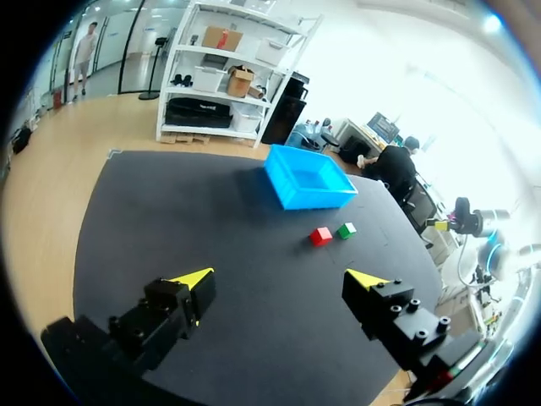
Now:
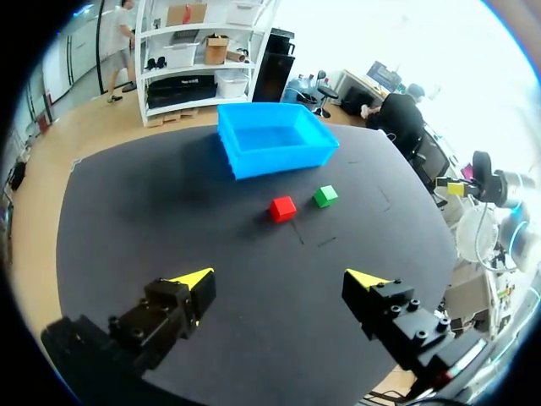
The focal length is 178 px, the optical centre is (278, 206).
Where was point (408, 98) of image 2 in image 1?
[404, 151]
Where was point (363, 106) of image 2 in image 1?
[360, 156]
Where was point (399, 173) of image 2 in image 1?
[394, 218]
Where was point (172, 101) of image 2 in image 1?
[188, 122]
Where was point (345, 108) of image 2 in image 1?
[342, 156]
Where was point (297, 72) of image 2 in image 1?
[306, 117]
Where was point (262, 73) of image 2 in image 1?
[275, 113]
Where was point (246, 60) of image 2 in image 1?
[264, 98]
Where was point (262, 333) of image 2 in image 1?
[311, 330]
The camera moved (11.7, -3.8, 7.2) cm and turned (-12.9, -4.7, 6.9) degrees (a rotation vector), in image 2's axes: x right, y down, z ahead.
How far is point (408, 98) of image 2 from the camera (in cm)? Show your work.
In image 1: (404, 151)
Lens distortion: too large to triangulate
Estimated depth ~ 116.6 cm
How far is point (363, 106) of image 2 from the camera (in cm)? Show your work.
In image 1: (360, 156)
Lens distortion: too large to triangulate
Estimated depth ~ 197.7 cm
